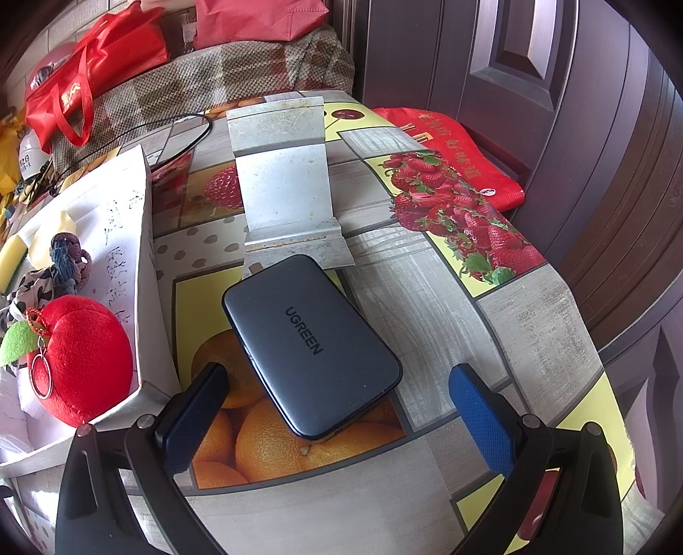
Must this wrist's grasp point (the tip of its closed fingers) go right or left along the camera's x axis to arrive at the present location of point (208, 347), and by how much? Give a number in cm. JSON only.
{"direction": "left", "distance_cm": 6.5}

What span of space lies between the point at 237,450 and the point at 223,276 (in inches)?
3.67

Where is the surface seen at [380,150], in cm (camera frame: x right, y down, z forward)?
(3.7, -12.5, 21.3)

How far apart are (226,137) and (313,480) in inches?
12.43

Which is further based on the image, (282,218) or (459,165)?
(459,165)

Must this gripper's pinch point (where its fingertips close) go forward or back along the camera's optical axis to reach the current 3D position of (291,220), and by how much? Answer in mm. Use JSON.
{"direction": "forward", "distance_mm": 26}

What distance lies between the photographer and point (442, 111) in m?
0.462

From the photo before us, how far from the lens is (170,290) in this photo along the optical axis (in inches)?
5.23

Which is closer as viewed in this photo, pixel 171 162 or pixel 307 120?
pixel 307 120

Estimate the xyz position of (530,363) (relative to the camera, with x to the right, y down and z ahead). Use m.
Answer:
(0.097, 0.038, 0.104)

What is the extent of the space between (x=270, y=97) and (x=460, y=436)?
456 millimetres

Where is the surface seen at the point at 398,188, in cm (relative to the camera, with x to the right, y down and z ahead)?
(4.3, -7.3, 18.0)

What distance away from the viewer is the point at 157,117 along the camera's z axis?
0.348 meters

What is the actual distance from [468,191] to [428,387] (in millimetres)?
151

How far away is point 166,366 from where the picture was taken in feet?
0.303

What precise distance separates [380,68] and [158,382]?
2.011 feet

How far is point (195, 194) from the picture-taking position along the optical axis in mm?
184

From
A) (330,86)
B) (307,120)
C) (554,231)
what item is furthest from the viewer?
(330,86)

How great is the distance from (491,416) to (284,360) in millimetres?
70

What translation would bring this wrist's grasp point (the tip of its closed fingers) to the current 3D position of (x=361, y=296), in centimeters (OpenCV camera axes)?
(1.0, -3.3, 0.5)

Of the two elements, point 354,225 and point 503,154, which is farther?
point 503,154

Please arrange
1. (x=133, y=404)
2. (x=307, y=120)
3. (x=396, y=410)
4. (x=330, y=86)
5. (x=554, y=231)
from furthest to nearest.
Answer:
1. (x=330, y=86)
2. (x=554, y=231)
3. (x=307, y=120)
4. (x=396, y=410)
5. (x=133, y=404)

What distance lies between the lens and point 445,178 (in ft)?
0.609

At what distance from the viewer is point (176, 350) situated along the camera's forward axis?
0.371 feet

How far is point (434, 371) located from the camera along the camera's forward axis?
0.359 ft

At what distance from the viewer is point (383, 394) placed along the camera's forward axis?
7.4 centimetres

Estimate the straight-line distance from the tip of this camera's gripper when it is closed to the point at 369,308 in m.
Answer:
0.030
